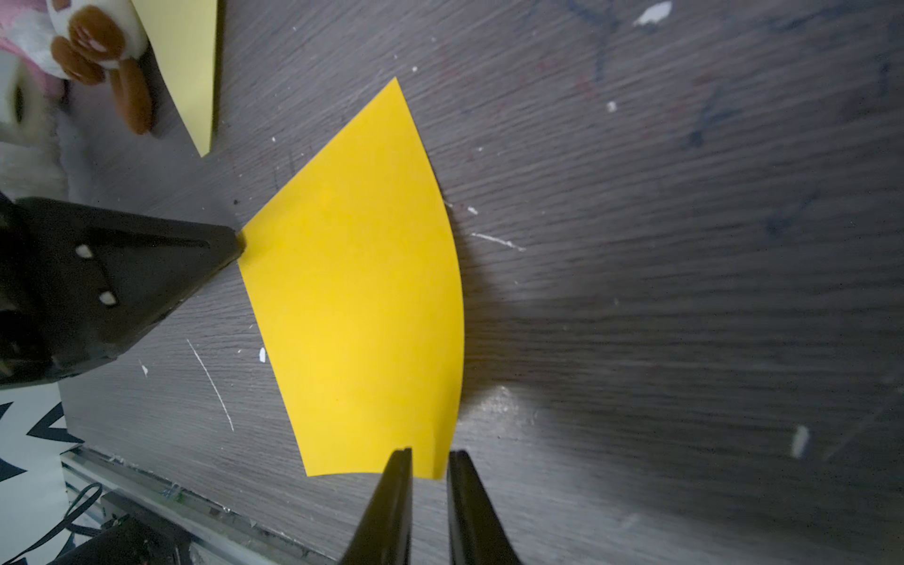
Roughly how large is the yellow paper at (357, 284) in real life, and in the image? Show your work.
Physical size: about 15.1 cm
Opposite edges: (316, 157), (420, 477)
Size in pixels = sqrt((420 - 316)^2 + (477 - 157)^2) = 336 px
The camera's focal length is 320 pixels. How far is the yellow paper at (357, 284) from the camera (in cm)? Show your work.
Distance from the camera = focal length * physical size / size in pixels = 320 * 15.1 / 336 = 14.4 cm
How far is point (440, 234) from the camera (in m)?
0.128
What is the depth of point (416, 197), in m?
0.131
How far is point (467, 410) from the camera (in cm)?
13.3
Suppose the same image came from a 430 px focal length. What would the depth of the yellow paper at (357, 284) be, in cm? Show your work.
Distance from the camera = focal length * physical size / size in pixels = 430 * 15.1 / 336 = 19.3 cm
